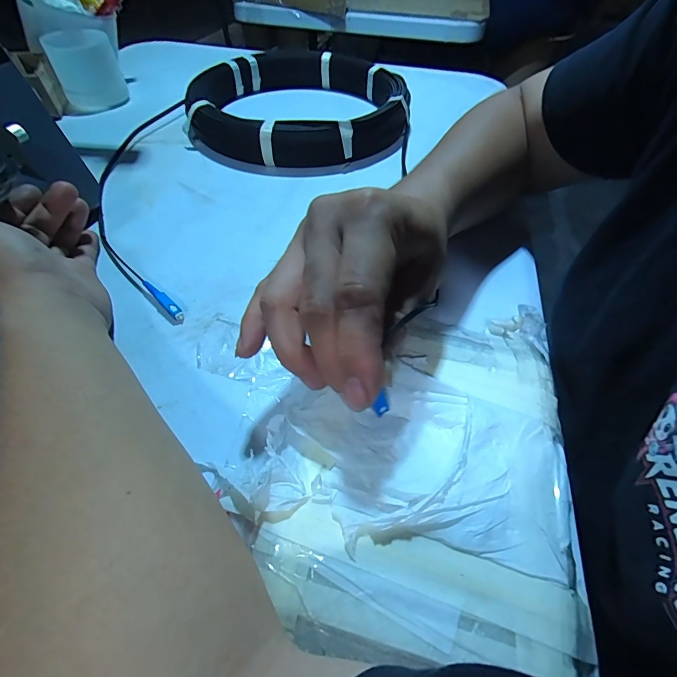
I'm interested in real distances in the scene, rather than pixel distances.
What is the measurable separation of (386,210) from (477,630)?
0.174 meters

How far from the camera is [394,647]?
13.7cm

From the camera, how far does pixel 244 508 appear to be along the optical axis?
0.189 meters

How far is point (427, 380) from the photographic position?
20.0 centimetres

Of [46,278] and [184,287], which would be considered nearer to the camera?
[46,278]

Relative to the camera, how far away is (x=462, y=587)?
147 mm

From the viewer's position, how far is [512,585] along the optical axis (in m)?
0.147

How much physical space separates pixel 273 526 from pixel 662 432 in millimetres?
166

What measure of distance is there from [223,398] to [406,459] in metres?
0.128

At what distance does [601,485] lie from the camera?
181 mm

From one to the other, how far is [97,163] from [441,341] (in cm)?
44.8

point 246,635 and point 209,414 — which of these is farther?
point 209,414

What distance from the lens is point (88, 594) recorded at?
105 millimetres

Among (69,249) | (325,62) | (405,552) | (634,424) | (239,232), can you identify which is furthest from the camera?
(325,62)

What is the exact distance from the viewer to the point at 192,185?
40.1 centimetres

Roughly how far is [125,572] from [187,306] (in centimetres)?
21.1

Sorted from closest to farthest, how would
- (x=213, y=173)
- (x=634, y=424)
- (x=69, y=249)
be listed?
(x=634, y=424)
(x=69, y=249)
(x=213, y=173)

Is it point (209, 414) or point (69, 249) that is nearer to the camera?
point (209, 414)

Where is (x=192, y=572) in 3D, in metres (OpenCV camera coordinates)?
(-0.049, 0.079, 0.121)

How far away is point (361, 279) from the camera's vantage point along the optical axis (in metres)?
0.147

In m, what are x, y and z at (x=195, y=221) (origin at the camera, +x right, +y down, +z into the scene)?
(-0.145, -0.119, 0.364)

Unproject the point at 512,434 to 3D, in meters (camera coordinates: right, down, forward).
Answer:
(0.091, 0.050, 0.186)

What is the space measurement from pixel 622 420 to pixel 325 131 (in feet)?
1.278
